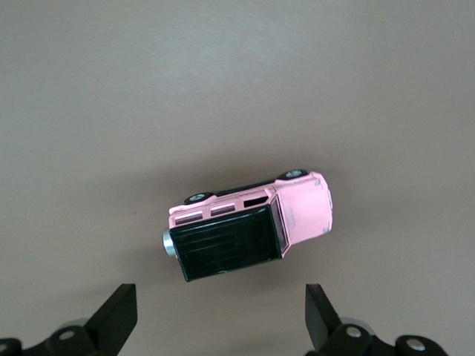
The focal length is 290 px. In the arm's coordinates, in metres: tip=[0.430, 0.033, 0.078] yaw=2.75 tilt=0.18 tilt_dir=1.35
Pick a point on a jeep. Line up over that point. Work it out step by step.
Jeep: pixel (301, 211)
Where the gripper would land: (223, 256)
Offset right in the picture ≈ 0.058 m
Offset up in the picture ≈ 0.024 m
Picture right, in the arm's axes = (cos(yaw), sin(yaw)) = (cos(2.75), sin(2.75)) = (-0.924, 0.382)
Picture up, in the arm's axes = (-sin(yaw), cos(yaw)) = (-0.382, -0.924)
Move = offset right · picture right + offset up · picture up = 0.058 · (-0.924, 0.382) + 0.024 · (-0.382, -0.924) = (-0.063, 0.000) m
Goal = tip + move = (0.430, 0.033) + (-0.063, 0.000) = (0.367, 0.033) m
Distance to move = √((-0.063)² + 0.000²) = 0.063 m
Lined up already (within 0.02 m)? 0.063 ≥ 0.02, so no
